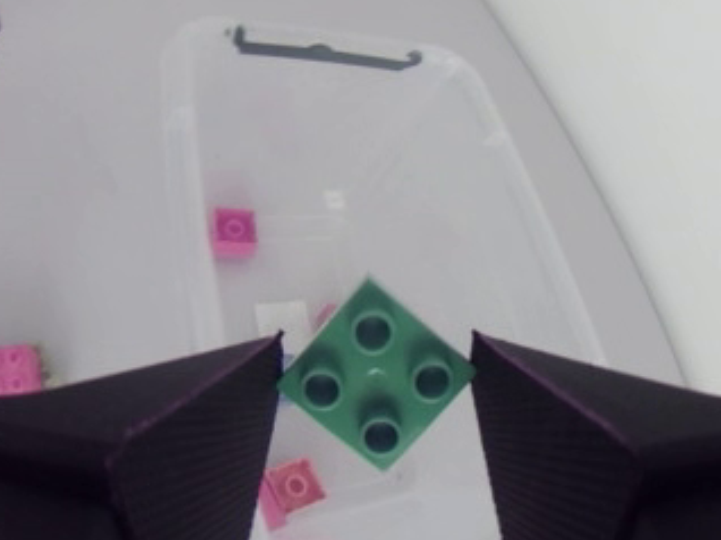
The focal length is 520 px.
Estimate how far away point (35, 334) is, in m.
0.280
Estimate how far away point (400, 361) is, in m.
0.123
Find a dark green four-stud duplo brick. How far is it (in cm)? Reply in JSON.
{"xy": [375, 373], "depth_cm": 12.1}
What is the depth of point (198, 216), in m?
0.186
